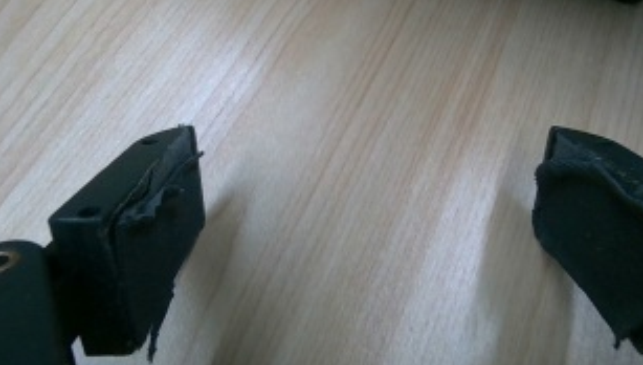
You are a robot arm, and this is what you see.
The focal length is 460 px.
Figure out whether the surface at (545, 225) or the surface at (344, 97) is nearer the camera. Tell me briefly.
Going with the surface at (545, 225).
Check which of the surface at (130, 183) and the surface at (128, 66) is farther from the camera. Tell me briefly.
The farther one is the surface at (128, 66).
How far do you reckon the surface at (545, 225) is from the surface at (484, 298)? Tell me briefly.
Straight line: 20 mm.
